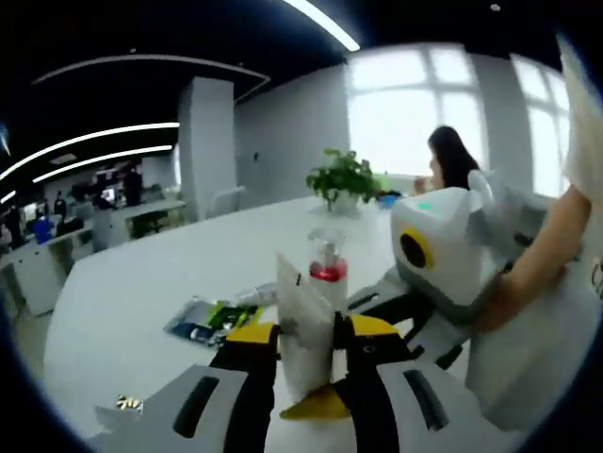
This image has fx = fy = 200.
| the tube located at [303, 326] distance to camera | 0.1 m. |
| pixel [394, 200] z distance from camera | 1.2 m. |
| camera depth of pixel [216, 155] | 2.6 m. |
| dist pixel [234, 166] to the tube located at [303, 326] | 3.2 m. |
